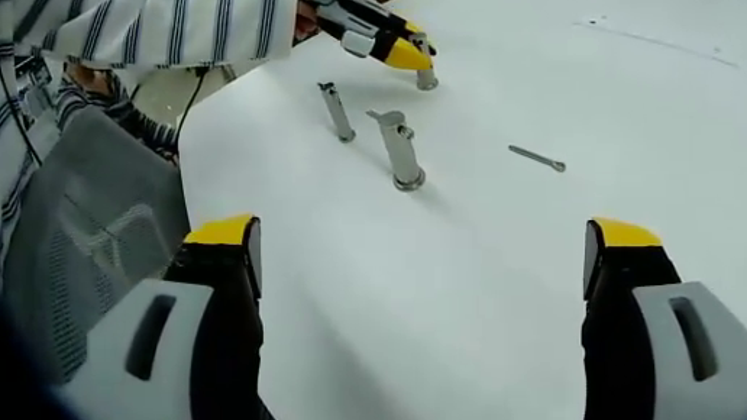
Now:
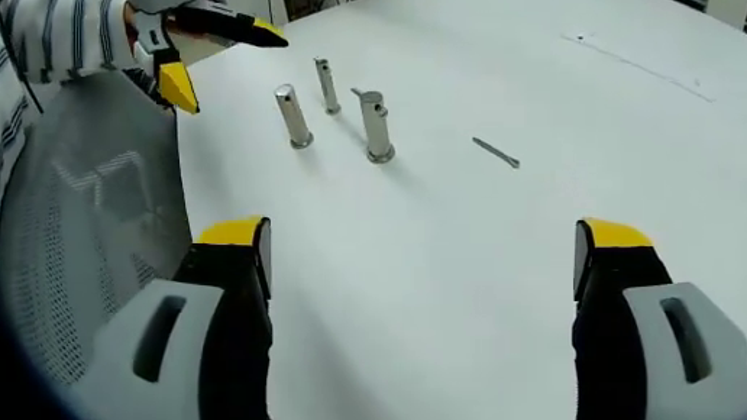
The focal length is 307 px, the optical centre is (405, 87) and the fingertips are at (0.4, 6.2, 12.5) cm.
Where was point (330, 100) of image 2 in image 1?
[342, 127]
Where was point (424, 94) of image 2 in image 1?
[445, 106]
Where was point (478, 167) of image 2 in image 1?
[520, 177]
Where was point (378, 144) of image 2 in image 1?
[405, 169]
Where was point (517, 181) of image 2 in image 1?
[565, 186]
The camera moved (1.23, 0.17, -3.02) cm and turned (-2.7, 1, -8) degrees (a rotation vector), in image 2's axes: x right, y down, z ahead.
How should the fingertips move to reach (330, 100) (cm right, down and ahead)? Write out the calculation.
Same point in image 1: (342, 127)
Lens distortion: small
With the camera's turn undone = (342, 127) rotated by (2.7, -1, 8) degrees = (333, 103)
Disparity in x = 333 - 330 = 3 px, too small to triangulate
Depth by eye: about 33.3 cm
Right of the camera: about -8.3 cm
Down from the camera: about 1.4 cm
Offset = (right, down, depth) - fingertips = (-8.3, 1.4, 33.3) - (0.4, 6.2, 12.5) = (-8.7, -4.8, 20.8) cm
Would closing now pinch that exact spot? no
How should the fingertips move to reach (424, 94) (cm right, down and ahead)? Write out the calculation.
Same point in image 1: (445, 106)
Lens distortion: small
With the camera's turn undone = (445, 106) rotated by (2.7, -1, 8) degrees = (437, 97)
Disparity in x = 437 - 424 = 13 px
Pixels from centre = 437 - 405 = 32 px
Depth = (focal length * move right - pixels from centre * move ahead) / disparity = (307 * 1.23 - 32 * (-3.02)) / 13 = (377.61 - (-96.64)) / 13 = 474.25 / 13 = 36.5 cm
Right of the camera = (x - centre x) * depth / focal length = (424 - 405) * 36.5 / 307 = 2.3 cm
Down from the camera = (y - centre y) * depth / focal length = (94 - 87) * 36.5 / 307 = 0.8 cm
Offset = (right, down, depth) - fingertips = (2.3, 0.8, 36.5) - (0.4, 6.2, 12.5) = (1.9, -5.4, 24.0) cm
Would closing now pinch that exact spot? no
